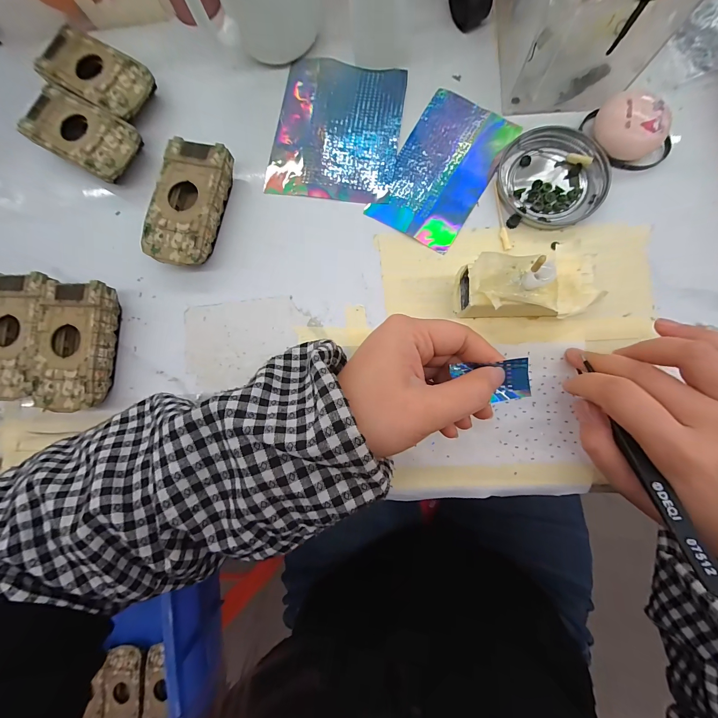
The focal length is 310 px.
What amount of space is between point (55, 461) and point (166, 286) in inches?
5.58

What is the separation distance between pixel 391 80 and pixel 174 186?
201 mm

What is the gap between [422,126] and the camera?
25.3 cm

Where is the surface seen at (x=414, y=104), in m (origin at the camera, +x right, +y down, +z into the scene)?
(0.046, -0.212, 0.255)

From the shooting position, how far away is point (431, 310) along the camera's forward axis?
23.7cm

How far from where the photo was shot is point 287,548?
171mm

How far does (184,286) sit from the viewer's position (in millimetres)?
251

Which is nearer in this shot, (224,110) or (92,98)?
(92,98)

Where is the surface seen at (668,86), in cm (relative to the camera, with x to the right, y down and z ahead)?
(24.4, -21.5, 24.2)

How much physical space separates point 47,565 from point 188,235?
0.218m

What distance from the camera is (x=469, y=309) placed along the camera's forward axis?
0.758 feet

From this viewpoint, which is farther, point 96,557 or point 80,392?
point 80,392

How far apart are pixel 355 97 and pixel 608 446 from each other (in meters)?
0.322

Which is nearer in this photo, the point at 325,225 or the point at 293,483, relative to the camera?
the point at 293,483

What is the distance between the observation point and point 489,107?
0.826 feet

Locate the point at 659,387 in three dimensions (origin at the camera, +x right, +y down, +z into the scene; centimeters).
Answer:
(16.0, 1.5, 16.3)

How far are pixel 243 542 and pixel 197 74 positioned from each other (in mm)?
397

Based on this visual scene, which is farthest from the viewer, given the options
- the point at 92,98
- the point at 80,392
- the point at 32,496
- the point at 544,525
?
the point at 544,525

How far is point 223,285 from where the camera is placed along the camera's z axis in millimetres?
250

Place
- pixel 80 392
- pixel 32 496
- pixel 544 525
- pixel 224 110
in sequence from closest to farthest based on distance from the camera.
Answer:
pixel 32 496 < pixel 80 392 < pixel 224 110 < pixel 544 525

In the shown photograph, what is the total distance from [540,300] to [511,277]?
0.024 m

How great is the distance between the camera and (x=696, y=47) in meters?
0.236

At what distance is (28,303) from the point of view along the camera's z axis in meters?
0.233
